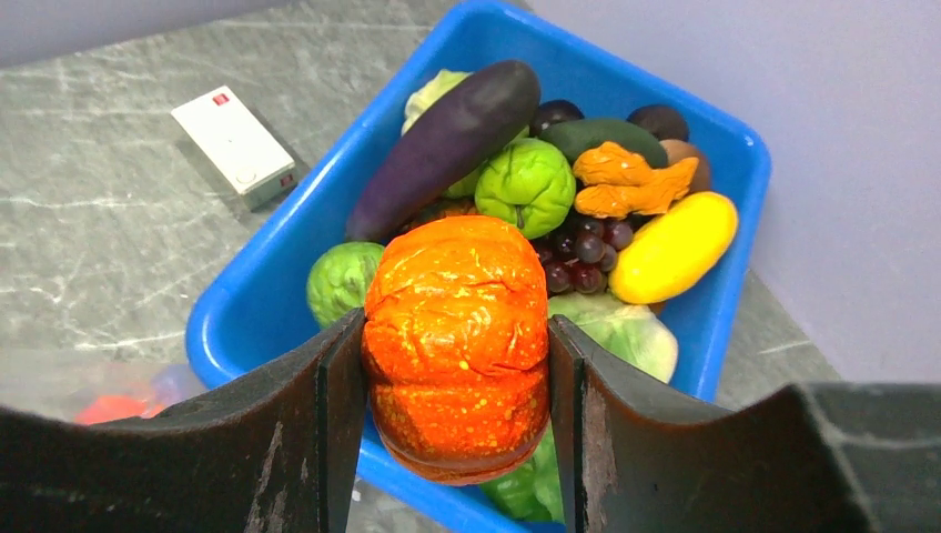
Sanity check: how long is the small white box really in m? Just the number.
0.117
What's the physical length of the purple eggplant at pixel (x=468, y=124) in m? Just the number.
0.167
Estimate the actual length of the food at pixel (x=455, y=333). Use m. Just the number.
0.075
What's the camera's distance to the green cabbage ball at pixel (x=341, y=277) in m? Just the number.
0.303
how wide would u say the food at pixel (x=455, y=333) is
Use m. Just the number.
0.049
